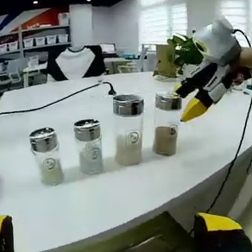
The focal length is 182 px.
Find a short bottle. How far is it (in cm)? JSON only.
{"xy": [47, 155], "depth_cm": 27.5}
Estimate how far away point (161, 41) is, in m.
3.365
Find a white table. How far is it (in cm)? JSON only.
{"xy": [108, 191], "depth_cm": 28.5}
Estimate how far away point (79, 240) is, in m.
0.207
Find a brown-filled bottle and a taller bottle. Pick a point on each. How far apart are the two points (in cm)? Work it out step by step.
Brown-filled bottle: pixel (167, 123), depth ≈ 33.9 cm
Taller bottle: pixel (128, 129), depth ≈ 31.3 cm
Offset in the image plane ≈ 8.1 cm
Depth offset = 33.9 - 31.3 = 2.6 cm
Total distance = √(offset in the image plane² + depth offset²) = √(8.1² + 2.6²) = 8.5 cm
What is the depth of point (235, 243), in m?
0.063
